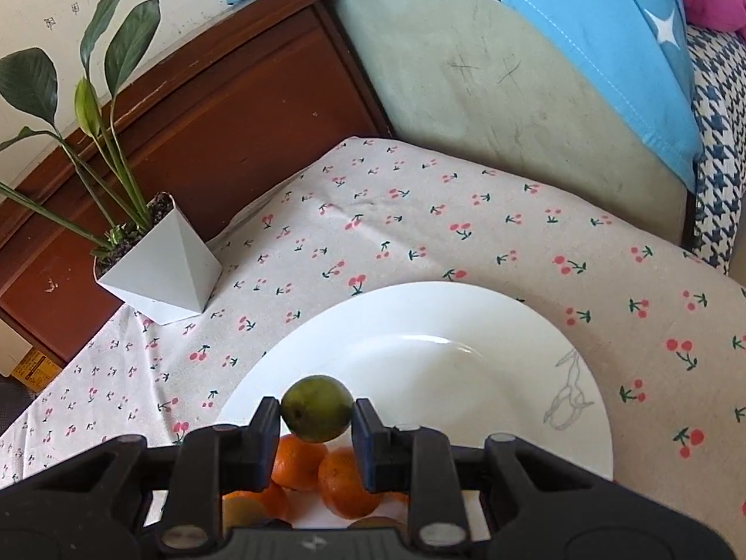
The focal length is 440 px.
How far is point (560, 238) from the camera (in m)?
0.214
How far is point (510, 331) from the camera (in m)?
0.187
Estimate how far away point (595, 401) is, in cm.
14.2
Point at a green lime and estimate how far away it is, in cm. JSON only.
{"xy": [317, 409], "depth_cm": 14.1}
